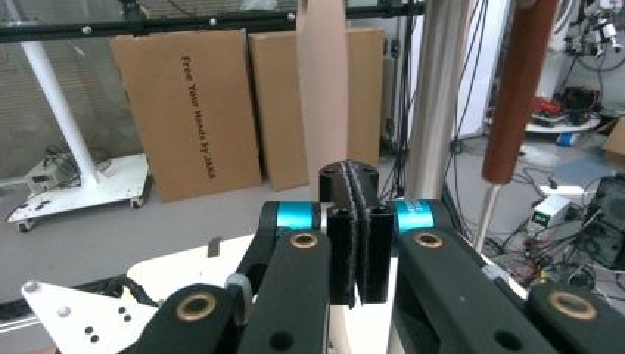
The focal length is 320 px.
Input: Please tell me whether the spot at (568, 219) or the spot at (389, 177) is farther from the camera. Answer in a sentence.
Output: Measured from the camera, the farther of the spot at (568, 219) and the spot at (389, 177) is the spot at (389, 177).
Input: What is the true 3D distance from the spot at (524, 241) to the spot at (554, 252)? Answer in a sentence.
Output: The real-world distance between the spot at (524, 241) and the spot at (554, 252) is approximately 0.13 m.
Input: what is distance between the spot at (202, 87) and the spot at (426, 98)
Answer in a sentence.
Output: Going straight from the spot at (202, 87) to the spot at (426, 98) covers 1.74 m.
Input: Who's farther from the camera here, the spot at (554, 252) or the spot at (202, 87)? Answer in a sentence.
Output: Of the spot at (554, 252) and the spot at (202, 87), the camera is farther from the spot at (202, 87).
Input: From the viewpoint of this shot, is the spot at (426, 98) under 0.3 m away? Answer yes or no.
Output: yes
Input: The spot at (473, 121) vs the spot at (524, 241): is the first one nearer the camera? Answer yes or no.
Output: no
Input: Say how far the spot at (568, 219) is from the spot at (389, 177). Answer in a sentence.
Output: Measured in 3D, the distance from the spot at (568, 219) to the spot at (389, 177) is 0.94 m.
